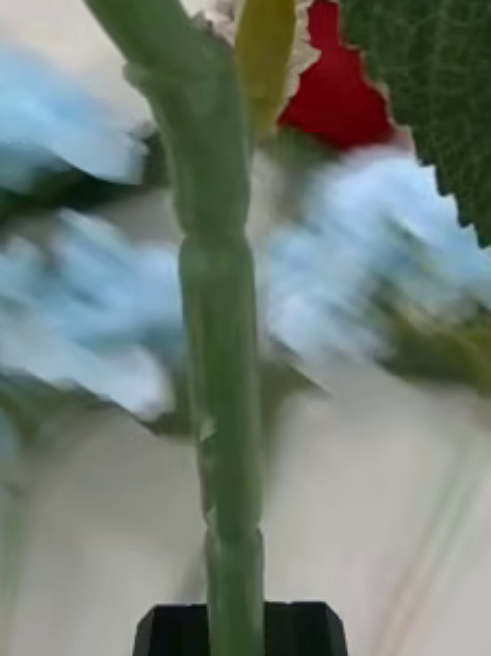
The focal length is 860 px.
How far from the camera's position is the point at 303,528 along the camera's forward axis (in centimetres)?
36.7

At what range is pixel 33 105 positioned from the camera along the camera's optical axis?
13.95 inches

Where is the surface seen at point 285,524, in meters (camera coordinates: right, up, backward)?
(0.016, -0.080, -0.369)

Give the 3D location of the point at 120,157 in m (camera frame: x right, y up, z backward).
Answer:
(-0.056, 0.077, -0.376)

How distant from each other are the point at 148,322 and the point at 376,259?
0.293ft

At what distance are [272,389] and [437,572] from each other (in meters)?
0.098

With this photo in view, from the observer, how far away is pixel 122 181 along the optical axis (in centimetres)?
38.7

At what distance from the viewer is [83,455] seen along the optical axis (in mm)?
408

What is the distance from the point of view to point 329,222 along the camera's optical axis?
0.313 meters

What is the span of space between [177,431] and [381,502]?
95 millimetres

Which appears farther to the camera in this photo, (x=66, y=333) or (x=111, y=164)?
(x=111, y=164)

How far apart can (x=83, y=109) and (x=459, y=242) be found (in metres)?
0.177

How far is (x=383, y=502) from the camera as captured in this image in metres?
0.357

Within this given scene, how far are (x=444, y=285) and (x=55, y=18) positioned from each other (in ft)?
0.957

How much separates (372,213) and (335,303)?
4.7 centimetres

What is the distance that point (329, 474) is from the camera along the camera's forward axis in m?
0.367

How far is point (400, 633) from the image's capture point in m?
0.346

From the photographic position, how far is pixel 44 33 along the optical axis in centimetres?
47.3

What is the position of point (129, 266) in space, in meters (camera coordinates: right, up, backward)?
(-0.046, 0.025, -0.338)
